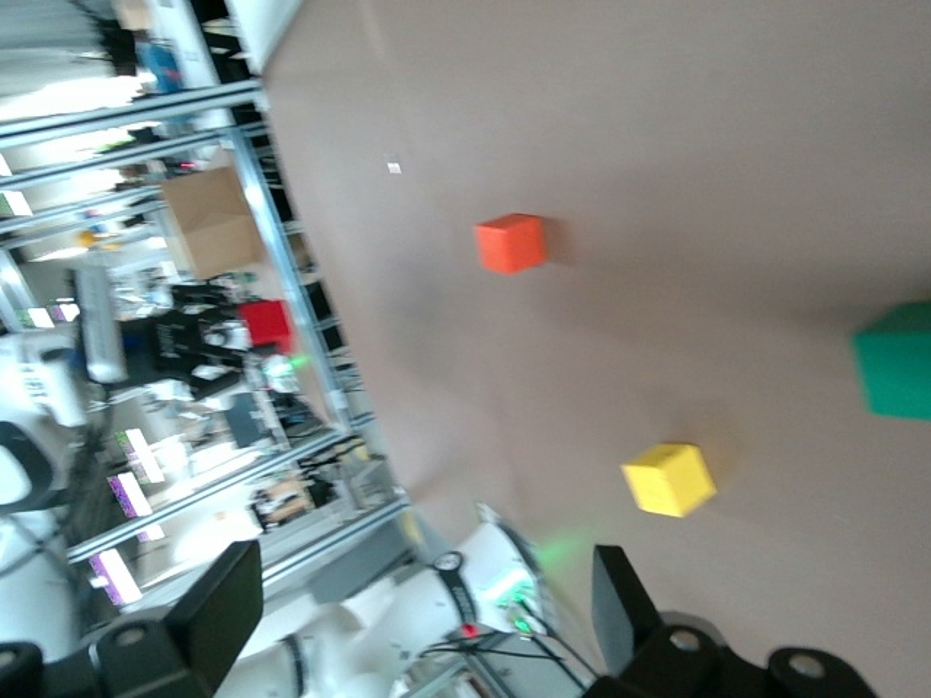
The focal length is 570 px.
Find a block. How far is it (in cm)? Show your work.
Pixel: (666, 479)
Opposite edges: (634, 498), (704, 463)
Size in the image = sqrt((704 - 634)^2 + (498 - 463)^2) = 78 px
Physical size ≈ 7.1 cm
Distance = focal length * physical size / size in the image = 570 * 7.1 / 78 = 51.9 cm
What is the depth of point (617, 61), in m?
0.42
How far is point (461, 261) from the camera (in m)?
0.76
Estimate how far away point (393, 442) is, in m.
1.48
